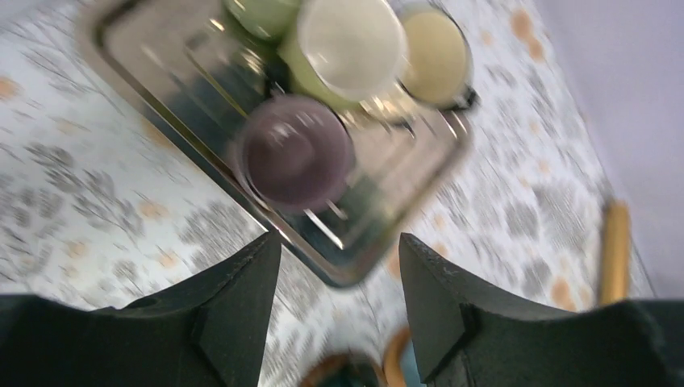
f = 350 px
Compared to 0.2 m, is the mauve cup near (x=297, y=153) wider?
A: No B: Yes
A
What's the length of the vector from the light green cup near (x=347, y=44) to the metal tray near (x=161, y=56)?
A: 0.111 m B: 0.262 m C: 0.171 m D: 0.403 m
C
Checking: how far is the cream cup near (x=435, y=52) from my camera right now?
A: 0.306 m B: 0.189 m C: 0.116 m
A
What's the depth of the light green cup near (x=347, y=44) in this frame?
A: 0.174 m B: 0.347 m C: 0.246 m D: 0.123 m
C
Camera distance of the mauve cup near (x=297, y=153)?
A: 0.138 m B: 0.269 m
B
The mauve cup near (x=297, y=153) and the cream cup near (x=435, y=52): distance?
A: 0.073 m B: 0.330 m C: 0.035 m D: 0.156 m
D
